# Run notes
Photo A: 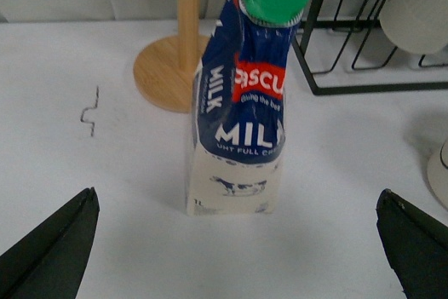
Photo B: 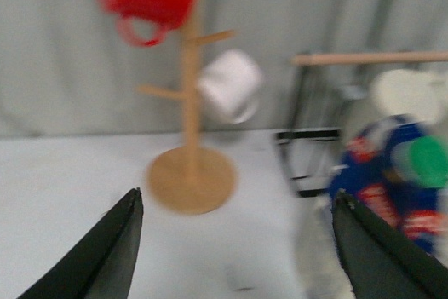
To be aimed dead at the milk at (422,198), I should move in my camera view down.
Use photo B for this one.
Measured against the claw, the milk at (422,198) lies right.
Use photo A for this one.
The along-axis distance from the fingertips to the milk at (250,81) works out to 7.1 cm.
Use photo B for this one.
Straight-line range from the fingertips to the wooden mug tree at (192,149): 34.0 cm.
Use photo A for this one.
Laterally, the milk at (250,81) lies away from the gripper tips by 1.5 cm right.
